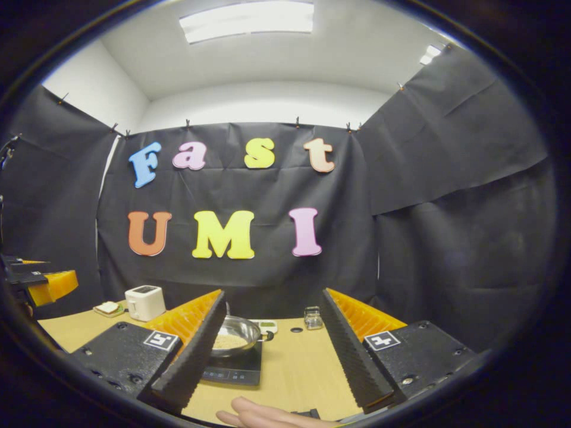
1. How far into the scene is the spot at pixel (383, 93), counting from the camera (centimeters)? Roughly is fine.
239
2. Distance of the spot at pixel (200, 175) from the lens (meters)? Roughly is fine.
1.15
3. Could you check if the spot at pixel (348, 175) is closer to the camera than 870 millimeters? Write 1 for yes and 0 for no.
0
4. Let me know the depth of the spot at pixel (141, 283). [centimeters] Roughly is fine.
87
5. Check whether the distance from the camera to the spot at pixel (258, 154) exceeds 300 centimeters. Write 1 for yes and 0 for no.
0
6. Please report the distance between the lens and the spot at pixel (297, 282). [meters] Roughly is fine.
1.00
